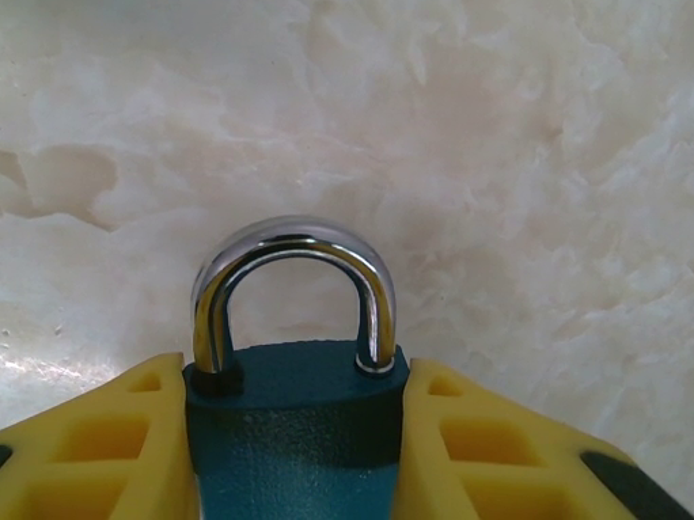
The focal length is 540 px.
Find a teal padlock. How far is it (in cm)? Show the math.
Pixel: (294, 424)
Endpoints: (185, 367), (408, 367)
Size in the image = 408 - 185 = 223 px
Real size ≈ 3.6 cm
Depth = focal length * real size / size in the image = 540 * 3.6 / 223 = 8.7 cm
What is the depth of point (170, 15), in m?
0.18
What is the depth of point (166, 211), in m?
0.19
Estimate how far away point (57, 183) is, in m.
0.18
